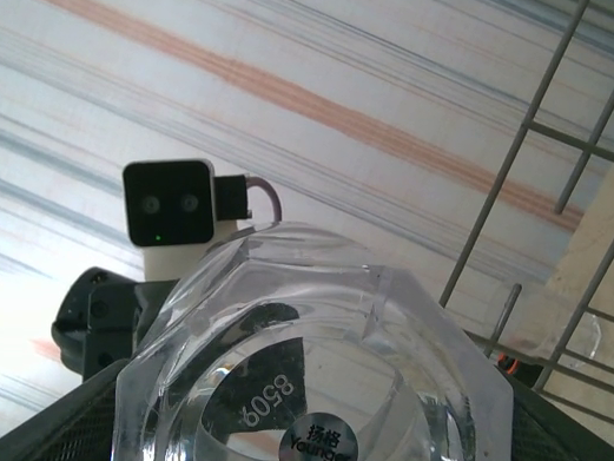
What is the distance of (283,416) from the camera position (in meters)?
0.080

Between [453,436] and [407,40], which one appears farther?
[407,40]

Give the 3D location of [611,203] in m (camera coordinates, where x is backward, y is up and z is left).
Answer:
(-0.560, 0.033, -0.367)

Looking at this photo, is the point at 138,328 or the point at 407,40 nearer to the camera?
the point at 138,328

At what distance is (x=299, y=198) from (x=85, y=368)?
504 mm

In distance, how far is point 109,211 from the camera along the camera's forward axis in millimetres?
725

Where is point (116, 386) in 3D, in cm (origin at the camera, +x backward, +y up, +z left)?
(-8.1, -2.7, 3.3)

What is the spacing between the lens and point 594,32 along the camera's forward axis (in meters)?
0.605

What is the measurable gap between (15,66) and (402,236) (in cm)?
63.6

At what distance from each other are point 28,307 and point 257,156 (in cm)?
46.1

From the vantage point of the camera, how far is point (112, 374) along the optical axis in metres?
0.083

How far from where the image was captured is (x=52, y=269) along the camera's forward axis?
74.7 cm

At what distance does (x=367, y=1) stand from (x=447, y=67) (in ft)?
0.469

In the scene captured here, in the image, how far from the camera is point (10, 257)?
74.7 cm

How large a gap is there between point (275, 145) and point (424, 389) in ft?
2.058

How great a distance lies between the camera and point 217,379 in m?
0.080

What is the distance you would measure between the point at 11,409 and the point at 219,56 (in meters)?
0.700

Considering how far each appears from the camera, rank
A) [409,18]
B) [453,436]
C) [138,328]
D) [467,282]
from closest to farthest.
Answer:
1. [453,436]
2. [138,328]
3. [409,18]
4. [467,282]

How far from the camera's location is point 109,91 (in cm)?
69.3

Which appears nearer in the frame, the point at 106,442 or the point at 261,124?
the point at 106,442

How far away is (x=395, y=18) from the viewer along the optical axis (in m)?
0.635

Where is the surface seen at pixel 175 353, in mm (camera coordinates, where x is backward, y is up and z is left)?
(-80, -21, 23)

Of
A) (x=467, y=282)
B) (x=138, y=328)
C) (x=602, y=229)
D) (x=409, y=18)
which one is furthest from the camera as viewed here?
(x=467, y=282)
